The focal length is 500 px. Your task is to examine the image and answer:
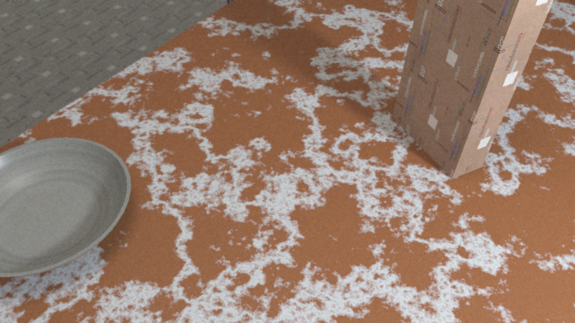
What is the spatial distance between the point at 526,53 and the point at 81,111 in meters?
0.42

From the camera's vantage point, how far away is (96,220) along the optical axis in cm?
41.4

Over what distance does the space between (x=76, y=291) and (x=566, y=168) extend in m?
0.44

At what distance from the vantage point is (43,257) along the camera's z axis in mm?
387

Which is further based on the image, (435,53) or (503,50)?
(435,53)

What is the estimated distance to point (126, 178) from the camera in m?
0.42

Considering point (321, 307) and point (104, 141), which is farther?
point (104, 141)

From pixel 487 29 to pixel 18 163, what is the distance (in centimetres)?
40.0

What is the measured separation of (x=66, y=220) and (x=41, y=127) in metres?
0.13

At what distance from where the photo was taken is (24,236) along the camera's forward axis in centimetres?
40.2

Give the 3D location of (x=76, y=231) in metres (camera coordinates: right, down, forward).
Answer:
(-0.172, 0.056, 0.407)

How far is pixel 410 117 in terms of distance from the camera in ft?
1.60

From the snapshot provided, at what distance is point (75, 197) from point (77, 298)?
98mm

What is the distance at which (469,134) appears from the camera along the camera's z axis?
420 mm

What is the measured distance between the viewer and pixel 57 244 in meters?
0.40

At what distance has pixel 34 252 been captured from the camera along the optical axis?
39.2cm

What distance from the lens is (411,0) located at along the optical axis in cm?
69.4

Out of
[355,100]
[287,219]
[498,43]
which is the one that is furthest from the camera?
[355,100]

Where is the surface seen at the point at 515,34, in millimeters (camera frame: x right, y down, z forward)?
(162, -90, 356)

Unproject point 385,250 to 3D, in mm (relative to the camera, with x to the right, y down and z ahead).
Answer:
(79, 72, 404)

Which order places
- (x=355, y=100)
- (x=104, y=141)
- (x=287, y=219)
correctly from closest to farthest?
(x=287, y=219)
(x=104, y=141)
(x=355, y=100)

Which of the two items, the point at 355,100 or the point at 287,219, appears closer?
the point at 287,219

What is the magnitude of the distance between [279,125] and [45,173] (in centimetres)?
22.1
